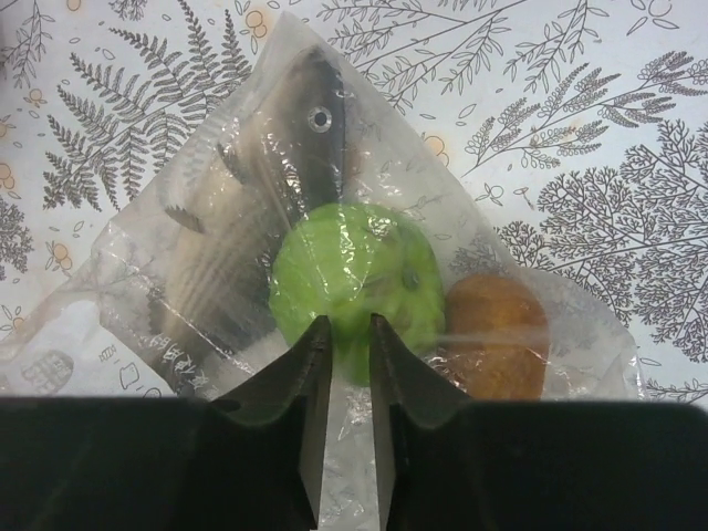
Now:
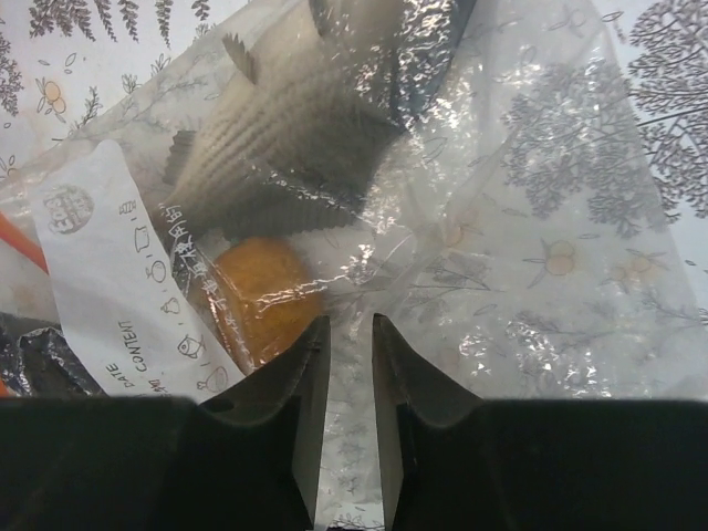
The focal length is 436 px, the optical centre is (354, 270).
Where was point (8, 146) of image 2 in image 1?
[15, 298]
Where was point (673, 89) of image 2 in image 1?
[574, 241]
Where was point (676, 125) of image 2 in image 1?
[582, 267]
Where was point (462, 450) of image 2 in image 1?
on the gripper
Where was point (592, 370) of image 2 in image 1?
hidden
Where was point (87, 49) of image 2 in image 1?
[94, 218]
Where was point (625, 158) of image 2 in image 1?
[548, 293]
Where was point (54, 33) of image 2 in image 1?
[65, 206]
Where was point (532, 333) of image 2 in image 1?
hidden
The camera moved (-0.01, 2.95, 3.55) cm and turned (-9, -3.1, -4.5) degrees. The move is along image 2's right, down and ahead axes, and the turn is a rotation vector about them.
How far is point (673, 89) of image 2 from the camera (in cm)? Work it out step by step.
In image 1: (574, 241)
Lens distortion: small
Without the rotation = (574, 241) rotated by (9, 3.1, 4.5) degrees = (614, 188)
Parallax in y = 188 - 89 = 99 px
Pixels from centre = 188 - 270 = -82 px
Depth = (focal length × move down - pixels from centre × move ahead) / parallax = (436 × 2.95 - (-82) × 3.55) / 99 = (1286.2 - (-291.1)) / 99 = 1577.3 / 99 = 15.9 cm
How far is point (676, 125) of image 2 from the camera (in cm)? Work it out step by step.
In image 1: (582, 267)
Lens distortion: small
Without the rotation = (582, 267) rotated by (9, 3.1, 4.5) degrees = (618, 217)
Parallax in y = 217 - 125 = 92 px
Pixels from centre = 217 - 270 = -53 px
Depth = (focal length × move down - pixels from centre × move ahead) / parallax = (436 × 2.95 - (-53) × 3.55) / 92 = (1286.2 - (-188.15)) / 92 = 1474.35 / 92 = 16.0 cm
